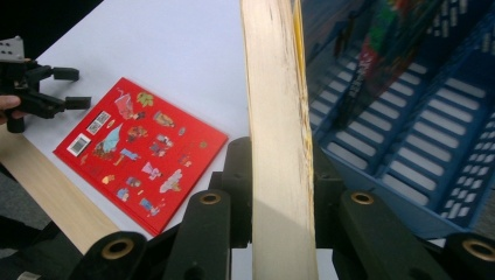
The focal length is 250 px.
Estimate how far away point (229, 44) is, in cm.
47.6
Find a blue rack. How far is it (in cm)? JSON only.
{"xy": [411, 153], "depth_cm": 34.5}
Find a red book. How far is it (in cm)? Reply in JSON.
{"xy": [139, 148], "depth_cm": 40.0}
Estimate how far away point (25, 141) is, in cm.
47.1
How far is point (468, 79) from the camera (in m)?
0.374
